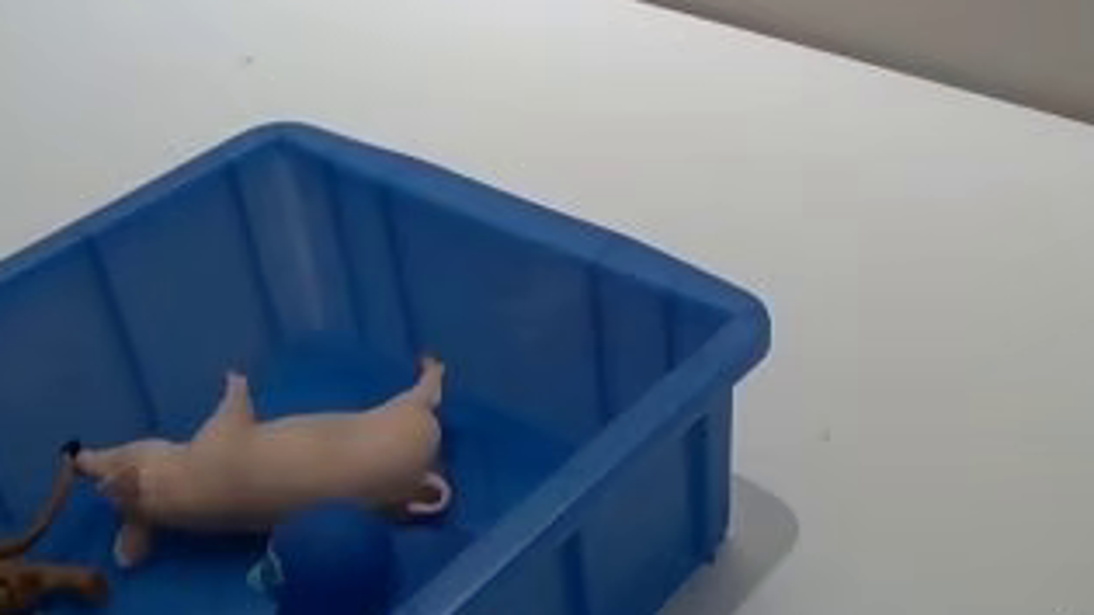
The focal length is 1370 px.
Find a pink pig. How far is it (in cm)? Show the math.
Pixel: (241, 470)
Edge pixels: (99, 483), (438, 425)
Apparent size = √((438 - 99)² + (483 - 425)²) = 344 px
Real size ≈ 8.6 cm
Distance from the camera = focal length × real size / apparent size = 1370 × 8.6 / 344 = 34.2 cm
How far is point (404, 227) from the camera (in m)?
0.38
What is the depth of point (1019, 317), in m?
0.44
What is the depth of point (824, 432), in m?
0.40
